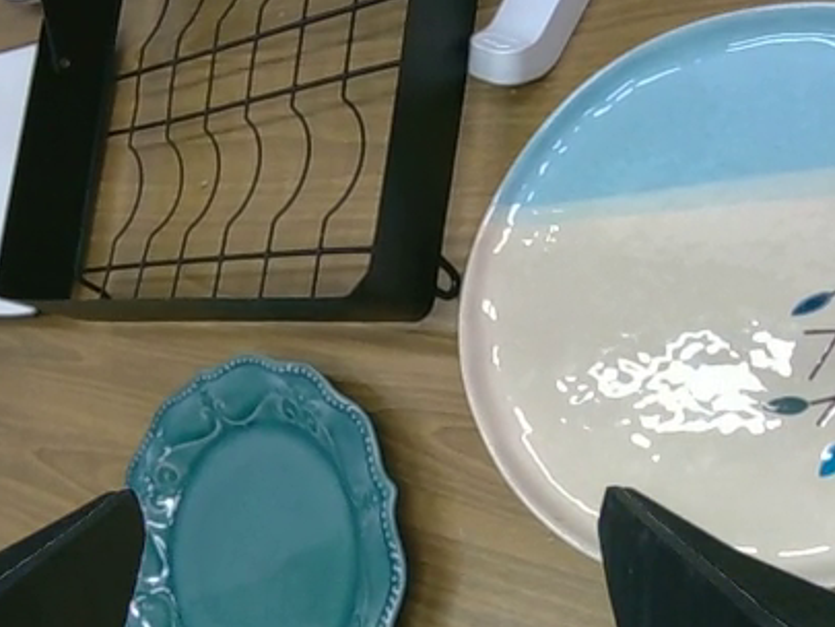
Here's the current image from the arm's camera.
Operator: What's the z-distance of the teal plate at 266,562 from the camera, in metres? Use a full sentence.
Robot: Looking through the camera, the teal plate at 266,562 is about 0.414 meters away.
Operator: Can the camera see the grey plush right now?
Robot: No
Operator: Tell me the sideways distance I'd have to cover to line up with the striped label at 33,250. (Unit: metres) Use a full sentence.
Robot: I don't see the striped label anywhere in the frame.
